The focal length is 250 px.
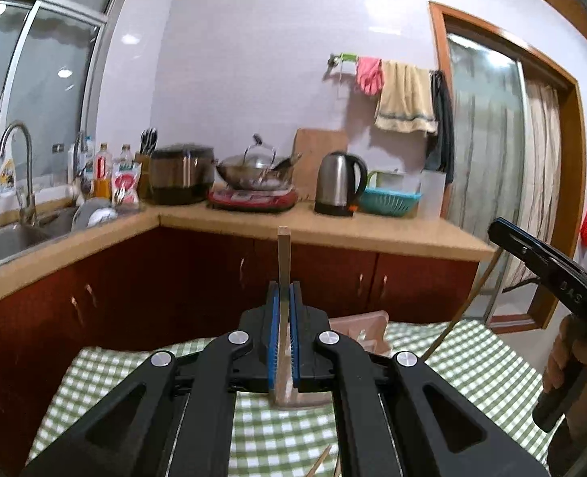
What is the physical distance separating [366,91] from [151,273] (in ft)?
3.727

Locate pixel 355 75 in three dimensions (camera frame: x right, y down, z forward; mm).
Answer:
(313, -800, 1002)

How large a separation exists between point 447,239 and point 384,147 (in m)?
0.613

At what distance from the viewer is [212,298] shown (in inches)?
32.20

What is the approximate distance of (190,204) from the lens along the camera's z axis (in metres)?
0.902

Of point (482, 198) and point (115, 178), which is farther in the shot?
point (482, 198)

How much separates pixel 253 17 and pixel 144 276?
144.3 cm

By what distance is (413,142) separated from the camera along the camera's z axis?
1062 millimetres

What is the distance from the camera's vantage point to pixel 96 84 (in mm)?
785

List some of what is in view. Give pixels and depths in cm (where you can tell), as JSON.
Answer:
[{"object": "kettle", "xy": [339, 181], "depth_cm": 84.3}, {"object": "L-shaped counter", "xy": [365, 230], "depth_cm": 72.8}, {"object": "wooden chopstick", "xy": [284, 258]}, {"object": "holder", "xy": [361, 327], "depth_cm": 37.3}, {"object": "green checked tablecloth", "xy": [285, 443]}, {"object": "door", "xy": [490, 161], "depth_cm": 119.8}]

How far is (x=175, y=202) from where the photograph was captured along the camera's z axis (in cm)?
86.8

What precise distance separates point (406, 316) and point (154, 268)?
0.865m

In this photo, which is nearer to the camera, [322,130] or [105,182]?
[105,182]

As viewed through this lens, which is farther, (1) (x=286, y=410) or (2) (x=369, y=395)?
(1) (x=286, y=410)

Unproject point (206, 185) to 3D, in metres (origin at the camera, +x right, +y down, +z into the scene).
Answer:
(-0.358, -0.218, 0.961)

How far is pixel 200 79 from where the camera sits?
1131 mm

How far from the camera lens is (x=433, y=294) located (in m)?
0.686

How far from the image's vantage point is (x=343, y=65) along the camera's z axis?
3.218 feet
